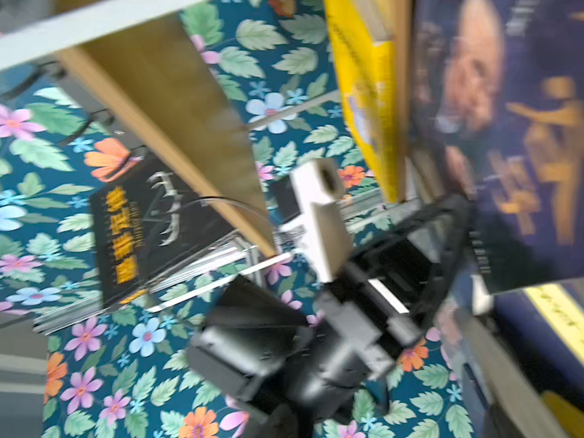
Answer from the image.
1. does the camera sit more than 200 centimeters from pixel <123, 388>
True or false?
false
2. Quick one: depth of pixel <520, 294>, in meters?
~0.169 meters
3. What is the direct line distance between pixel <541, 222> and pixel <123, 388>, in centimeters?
~101.7 centimeters
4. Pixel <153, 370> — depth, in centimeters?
~91.6 centimeters
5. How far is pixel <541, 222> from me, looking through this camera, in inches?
~4.7 inches
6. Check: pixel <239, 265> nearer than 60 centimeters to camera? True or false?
false
